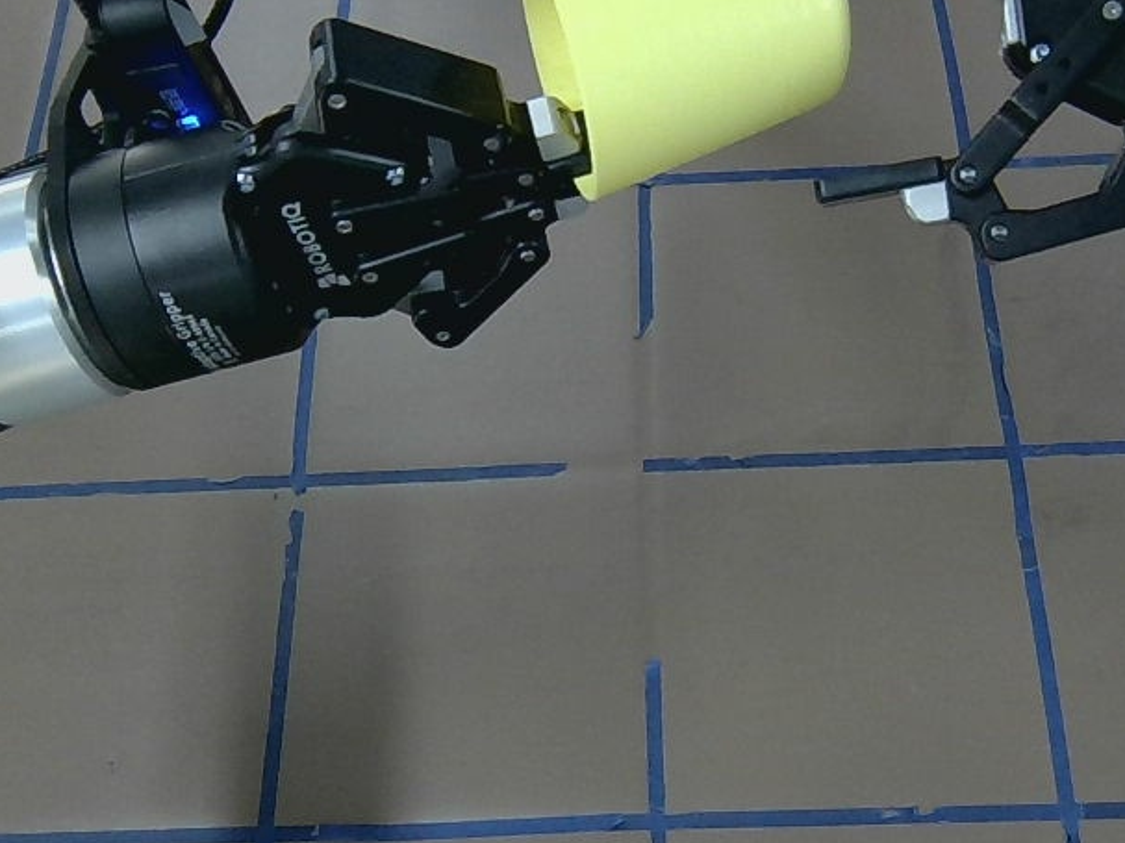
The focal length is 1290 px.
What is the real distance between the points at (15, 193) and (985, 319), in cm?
68.4
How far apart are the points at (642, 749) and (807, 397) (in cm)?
27.2
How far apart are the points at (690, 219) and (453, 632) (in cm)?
35.7
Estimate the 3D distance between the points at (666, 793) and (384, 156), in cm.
50.4
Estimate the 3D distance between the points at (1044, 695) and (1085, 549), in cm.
10.4
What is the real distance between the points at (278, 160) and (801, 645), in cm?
53.4
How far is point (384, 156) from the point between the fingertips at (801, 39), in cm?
13.2
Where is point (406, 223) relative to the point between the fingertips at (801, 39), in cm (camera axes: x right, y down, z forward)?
-12.3, 5.3, 1.5
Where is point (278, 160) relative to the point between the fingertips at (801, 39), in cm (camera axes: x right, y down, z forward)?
-15.6, 4.1, -1.6
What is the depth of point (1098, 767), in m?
0.78
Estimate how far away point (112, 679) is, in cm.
83.8
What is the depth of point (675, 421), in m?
0.90
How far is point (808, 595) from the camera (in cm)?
83.7
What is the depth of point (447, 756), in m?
0.81
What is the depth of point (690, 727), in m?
0.81
